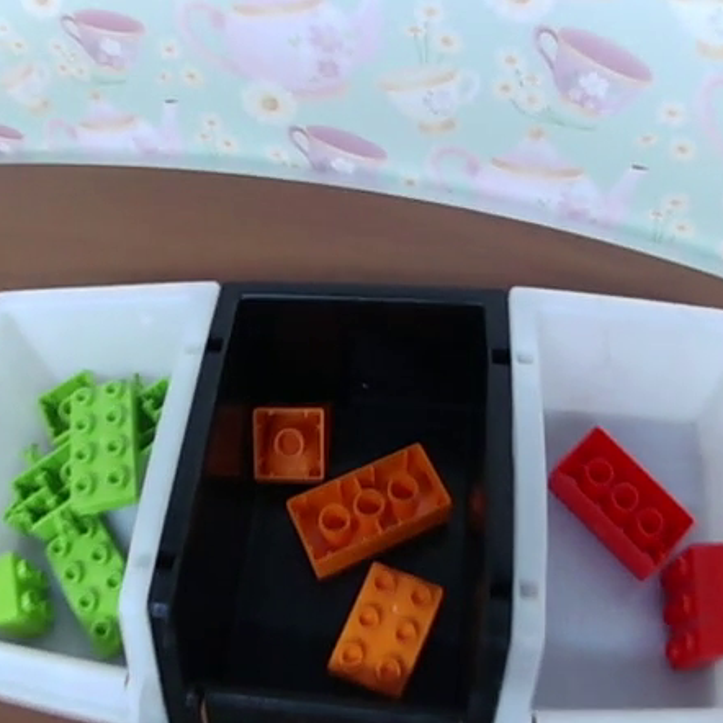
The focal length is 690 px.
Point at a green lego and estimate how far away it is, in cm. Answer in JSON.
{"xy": [15, 604], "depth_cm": 27.4}
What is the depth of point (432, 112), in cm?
37.1
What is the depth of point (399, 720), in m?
0.226
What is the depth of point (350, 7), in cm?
32.2
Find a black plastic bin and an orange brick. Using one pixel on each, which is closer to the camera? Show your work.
Black plastic bin: at (406, 367), depth ≈ 30.3 cm
Orange brick: at (396, 604), depth ≈ 26.6 cm
Comparison: 26.6 < 30.3
Closer: orange brick
